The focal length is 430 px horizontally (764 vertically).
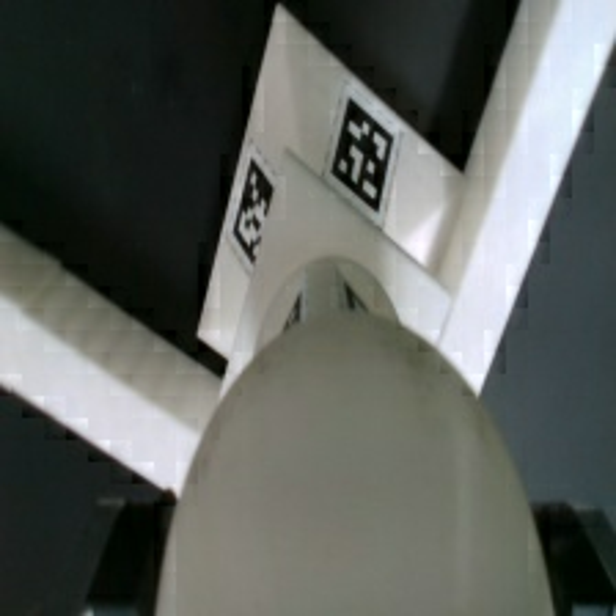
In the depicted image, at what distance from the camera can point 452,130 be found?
0.180 m

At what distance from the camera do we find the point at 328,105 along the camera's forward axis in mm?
164

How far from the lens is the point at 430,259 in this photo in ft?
0.573

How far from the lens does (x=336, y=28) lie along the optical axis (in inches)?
6.78

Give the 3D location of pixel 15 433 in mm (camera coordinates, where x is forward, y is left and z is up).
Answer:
(212, 145, -36)

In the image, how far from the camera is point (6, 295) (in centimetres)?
16.6

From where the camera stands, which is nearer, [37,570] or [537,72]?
[537,72]

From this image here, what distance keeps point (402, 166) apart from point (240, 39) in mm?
70

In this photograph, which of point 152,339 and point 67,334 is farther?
point 152,339

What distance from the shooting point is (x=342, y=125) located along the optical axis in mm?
164

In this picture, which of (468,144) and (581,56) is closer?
(581,56)

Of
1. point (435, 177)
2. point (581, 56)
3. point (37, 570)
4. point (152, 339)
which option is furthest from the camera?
point (37, 570)

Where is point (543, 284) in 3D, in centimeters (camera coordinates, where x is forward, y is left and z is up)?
(19.3, -10.2, 0.5)

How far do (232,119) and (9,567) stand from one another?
7.20 inches

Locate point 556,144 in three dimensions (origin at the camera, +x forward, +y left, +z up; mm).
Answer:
(150, -84, 31)

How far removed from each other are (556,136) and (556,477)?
0.108 m

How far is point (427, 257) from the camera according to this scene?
17.3 centimetres

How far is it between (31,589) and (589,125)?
0.298 meters

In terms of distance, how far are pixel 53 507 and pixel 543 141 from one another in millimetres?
240

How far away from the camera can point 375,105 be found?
0.551ft

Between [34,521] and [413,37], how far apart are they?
22.5cm

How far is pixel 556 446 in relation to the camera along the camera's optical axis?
21.0 centimetres

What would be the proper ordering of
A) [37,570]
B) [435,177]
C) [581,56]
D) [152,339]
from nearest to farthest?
[581,56], [435,177], [152,339], [37,570]
